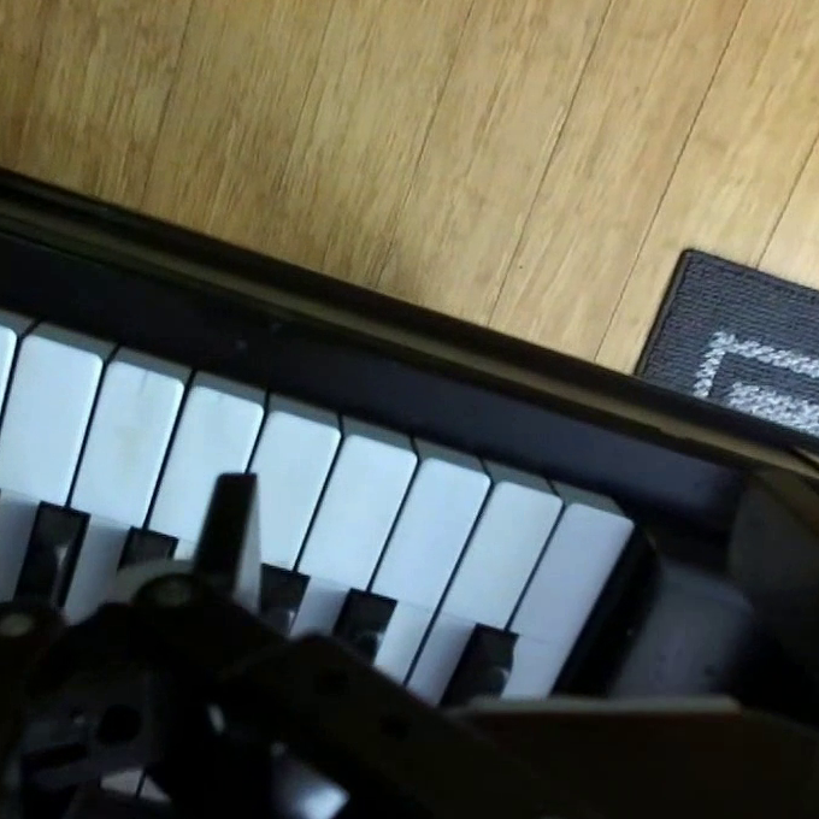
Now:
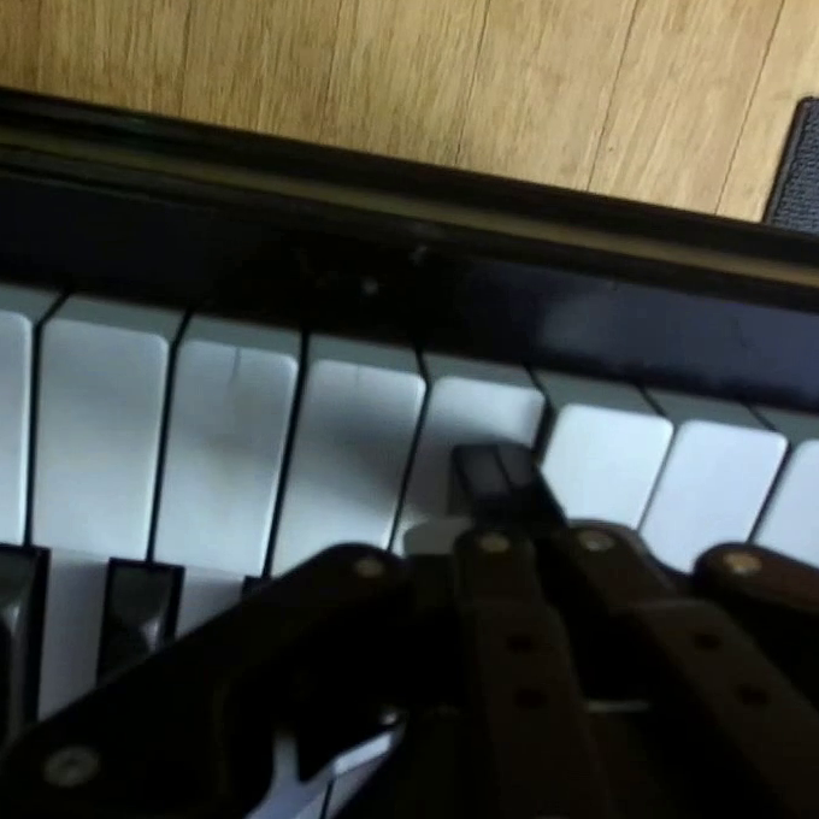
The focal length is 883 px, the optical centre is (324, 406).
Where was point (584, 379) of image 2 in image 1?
[374, 426]
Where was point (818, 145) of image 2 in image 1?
[695, 290]
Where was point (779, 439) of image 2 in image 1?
[486, 478]
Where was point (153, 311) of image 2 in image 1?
[96, 339]
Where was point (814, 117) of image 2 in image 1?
[694, 266]
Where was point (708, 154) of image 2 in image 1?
[603, 284]
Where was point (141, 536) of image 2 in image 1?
[64, 489]
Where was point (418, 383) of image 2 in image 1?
[260, 411]
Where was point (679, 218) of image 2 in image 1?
[471, 330]
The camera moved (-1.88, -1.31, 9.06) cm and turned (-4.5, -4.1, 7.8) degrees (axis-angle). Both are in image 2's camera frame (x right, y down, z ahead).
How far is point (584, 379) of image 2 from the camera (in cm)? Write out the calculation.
In image 1: (374, 426)
Lens distortion: small
Corrected for the turn = (374, 426) rotated by (4.5, 4.1, -7.8) degrees = (435, 345)
Shift in x = 435 - 584 = -149 px
Pixels from centre = 435 - 324 = 111 px
Depth = (focal length * move right - pixels from centre * move ahead) / shift = (883 * (-1.88) - 111 * 9.06) / (-149) = (-1660.04 - 1005.66) / (-149) = -2665.7 / (-149) = 17.9 cm
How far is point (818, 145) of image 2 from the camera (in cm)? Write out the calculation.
In image 1: (695, 290)
Lens distortion: small
Corrected for the turn = (695, 290) rotated by (4.5, 4.1, -7.8) degrees = (753, 157)
Shift in x = 753 - 818 = -65 px
Pixels from centre = 753 - 324 = 429 px
Depth = (focal length * move right - pixels from centre * move ahead) / shift = (883 * (-1.88) - 429 * 9.06) / (-65) = (-1660.04 - 3886.74) / (-65) = -5546.78 / (-65) = 85.3 cm
